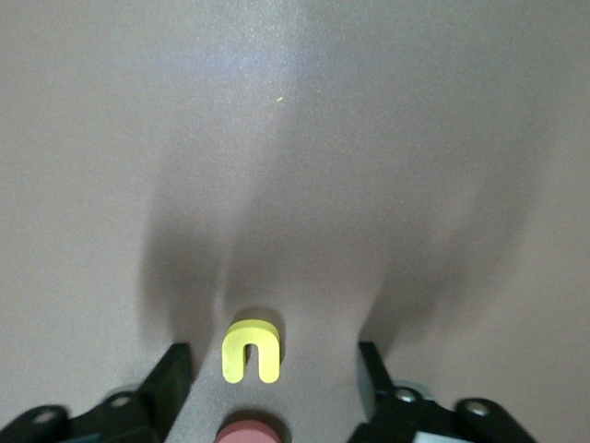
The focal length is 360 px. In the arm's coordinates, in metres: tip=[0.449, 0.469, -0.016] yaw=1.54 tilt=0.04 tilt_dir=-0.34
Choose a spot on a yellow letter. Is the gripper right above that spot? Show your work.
Yellow letter: at (259, 332)
Going straight down, the gripper lands at: (273, 352)
Offset right in the image: about -0.004 m
Offset up in the image: about 0.020 m
Image right, in the arm's axes = (cos(yaw), sin(yaw)) = (cos(1.54), sin(1.54)) = (0.031, 1.000)
Image up, in the arm's axes = (-sin(yaw), cos(yaw)) = (-1.000, 0.031)
Move = offset right * image right + offset up * image up = -0.004 * (0.031, 1.000) + 0.020 * (-1.000, 0.031) = (-0.020, -0.003) m
New position = tip + move = (0.449, 0.469) + (-0.020, -0.003) = (0.429, 0.466) m
Length of the move = sqrt((-0.020)^2 + (-0.003)^2) = 0.02022 m
Lined up (within 0.02 m)? 0.02022 >= 0.02, so no
